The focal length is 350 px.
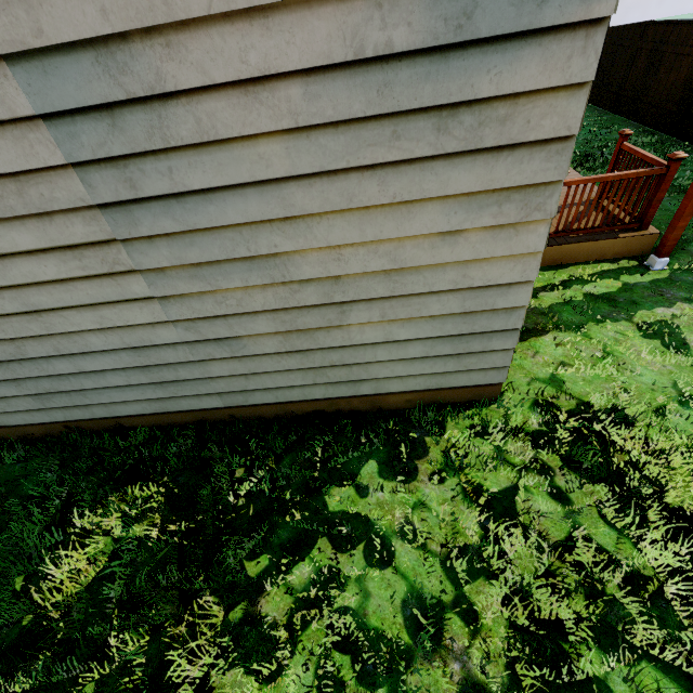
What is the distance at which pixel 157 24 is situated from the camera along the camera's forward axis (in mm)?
1664

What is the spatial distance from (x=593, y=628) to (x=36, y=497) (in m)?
5.26

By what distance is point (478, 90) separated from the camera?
6.07ft

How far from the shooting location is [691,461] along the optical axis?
10.2 feet

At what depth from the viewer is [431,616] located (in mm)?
2588

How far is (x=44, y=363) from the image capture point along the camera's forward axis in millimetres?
3328

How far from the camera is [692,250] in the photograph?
17.2 feet

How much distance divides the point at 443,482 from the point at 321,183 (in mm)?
2776

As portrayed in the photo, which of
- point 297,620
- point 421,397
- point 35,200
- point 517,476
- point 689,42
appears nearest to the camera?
point 35,200

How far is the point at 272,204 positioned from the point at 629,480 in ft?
12.3

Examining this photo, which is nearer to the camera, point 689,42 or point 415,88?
point 415,88

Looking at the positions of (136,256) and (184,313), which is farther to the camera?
(184,313)

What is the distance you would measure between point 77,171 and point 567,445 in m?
4.49

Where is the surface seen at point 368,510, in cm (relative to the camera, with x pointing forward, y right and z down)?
(319, 20, 151)

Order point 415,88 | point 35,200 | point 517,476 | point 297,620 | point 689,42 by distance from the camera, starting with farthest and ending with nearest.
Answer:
point 689,42, point 517,476, point 297,620, point 35,200, point 415,88

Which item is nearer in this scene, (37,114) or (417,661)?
(37,114)

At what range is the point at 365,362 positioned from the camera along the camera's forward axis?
336 cm

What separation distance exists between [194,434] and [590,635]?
3.94 meters

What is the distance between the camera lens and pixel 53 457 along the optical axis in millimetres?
4082

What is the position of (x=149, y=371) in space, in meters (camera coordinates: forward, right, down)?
(3.43, -1.94, 0.25)

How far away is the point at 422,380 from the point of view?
11.6 feet

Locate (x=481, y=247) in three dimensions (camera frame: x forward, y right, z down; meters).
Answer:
(2.50, 0.97, -0.71)

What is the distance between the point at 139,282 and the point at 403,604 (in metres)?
3.22
